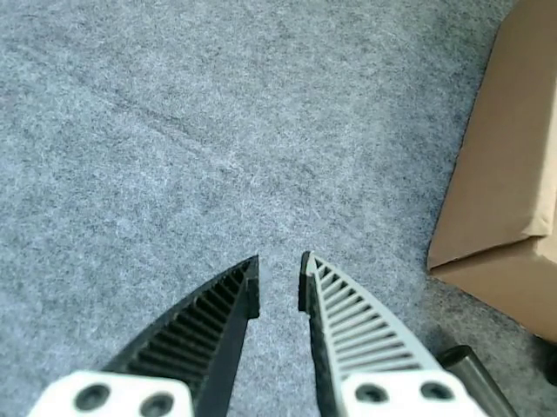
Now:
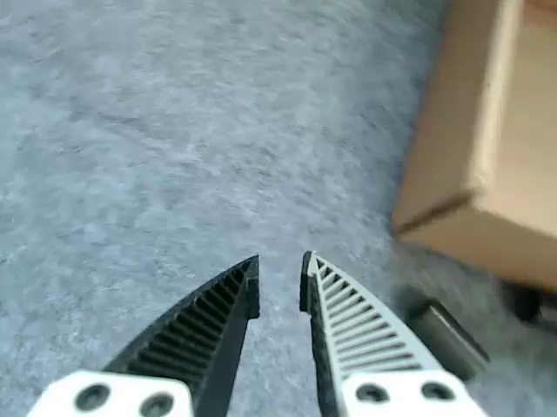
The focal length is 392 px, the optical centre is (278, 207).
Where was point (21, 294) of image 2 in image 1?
[42, 282]
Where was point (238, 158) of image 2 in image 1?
[277, 172]
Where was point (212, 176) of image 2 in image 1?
[251, 187]
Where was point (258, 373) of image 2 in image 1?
[277, 396]
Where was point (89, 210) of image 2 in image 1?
[122, 204]
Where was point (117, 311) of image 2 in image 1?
[140, 312]
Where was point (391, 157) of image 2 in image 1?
[428, 190]
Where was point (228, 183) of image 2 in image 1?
[265, 195]
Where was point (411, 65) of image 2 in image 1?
[453, 102]
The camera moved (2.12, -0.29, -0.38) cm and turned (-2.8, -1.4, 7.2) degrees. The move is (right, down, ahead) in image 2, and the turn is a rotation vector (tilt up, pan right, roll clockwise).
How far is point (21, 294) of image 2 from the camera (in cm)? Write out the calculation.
Same point in image 1: (42, 282)
Lens distortion: small
Corrected for the turn = (42, 282) rotated by (2.8, 1.4, -7.2) degrees = (67, 289)
Shift in x = 67 - 21 = 46 px
Pixels from centre = 67 - 278 = -211 px
Depth = (focal length × move right - pixels from centre × move ahead) / shift = (392 × 2.12 - (-211) × (-0.38)) / 46 = (831.04 - 80.18) / 46 = 750.86 / 46 = 16.3 cm
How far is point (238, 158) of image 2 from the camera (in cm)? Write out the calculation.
Same point in image 1: (277, 172)
Lens distortion: small
Corrected for the turn = (277, 172) rotated by (2.8, 1.4, -7.2) degrees = (281, 152)
Shift in x = 281 - 238 = 43 px
Pixels from centre = 281 - 278 = 3 px
Depth = (focal length × move right - pixels from centre × move ahead) / shift = (392 × 2.12 - 3 × (-0.38)) / 43 = (831.04 - (-1.14)) / 43 = 832.18 / 43 = 19.4 cm
